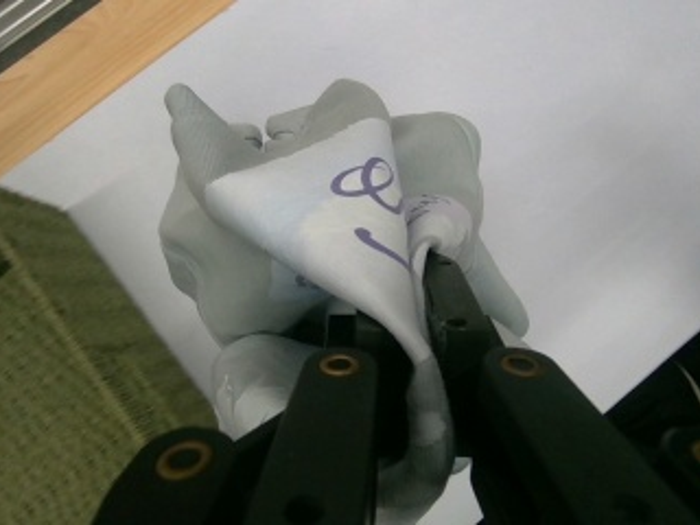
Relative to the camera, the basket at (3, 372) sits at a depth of 402mm.
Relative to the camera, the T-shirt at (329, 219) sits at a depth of 95mm.
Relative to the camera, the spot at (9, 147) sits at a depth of 433mm.
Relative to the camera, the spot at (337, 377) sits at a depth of 71mm.
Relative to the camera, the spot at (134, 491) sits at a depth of 52mm.
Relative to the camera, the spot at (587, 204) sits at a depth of 421mm.
